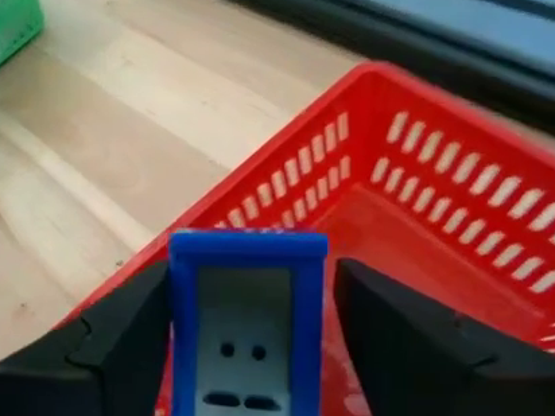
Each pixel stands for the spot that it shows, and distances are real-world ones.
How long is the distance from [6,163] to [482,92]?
24.7 centimetres

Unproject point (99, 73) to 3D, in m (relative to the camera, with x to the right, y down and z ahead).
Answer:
(-0.108, -0.082, 0.252)

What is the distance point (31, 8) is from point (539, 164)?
284 millimetres

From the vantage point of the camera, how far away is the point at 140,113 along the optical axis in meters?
0.234

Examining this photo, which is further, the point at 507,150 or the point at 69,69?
the point at 69,69

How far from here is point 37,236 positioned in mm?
199

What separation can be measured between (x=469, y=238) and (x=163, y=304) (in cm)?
12.5

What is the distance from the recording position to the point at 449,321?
3.00 inches

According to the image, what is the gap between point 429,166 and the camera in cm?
16.6

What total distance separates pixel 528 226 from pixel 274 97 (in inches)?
5.23

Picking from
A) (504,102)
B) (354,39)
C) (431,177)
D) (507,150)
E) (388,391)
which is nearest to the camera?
(388,391)

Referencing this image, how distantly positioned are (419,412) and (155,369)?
0.158 feet

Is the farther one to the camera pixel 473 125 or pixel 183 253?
pixel 473 125

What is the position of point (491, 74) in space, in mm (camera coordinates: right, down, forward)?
(97, -62, 215)

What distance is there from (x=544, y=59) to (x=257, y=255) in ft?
0.625

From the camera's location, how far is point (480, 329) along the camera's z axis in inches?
2.91

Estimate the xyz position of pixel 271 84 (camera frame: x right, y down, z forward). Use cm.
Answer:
(-0.4, -6.7, 23.8)

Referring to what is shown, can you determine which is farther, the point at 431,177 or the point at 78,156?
the point at 78,156

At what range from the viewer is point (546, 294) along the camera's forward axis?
16.3cm

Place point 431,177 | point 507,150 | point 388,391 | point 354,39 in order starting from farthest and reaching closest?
1. point 354,39
2. point 431,177
3. point 507,150
4. point 388,391

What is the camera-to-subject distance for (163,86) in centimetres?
24.3

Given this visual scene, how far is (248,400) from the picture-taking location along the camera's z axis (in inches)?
3.69

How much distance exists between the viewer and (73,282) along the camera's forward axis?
0.187m
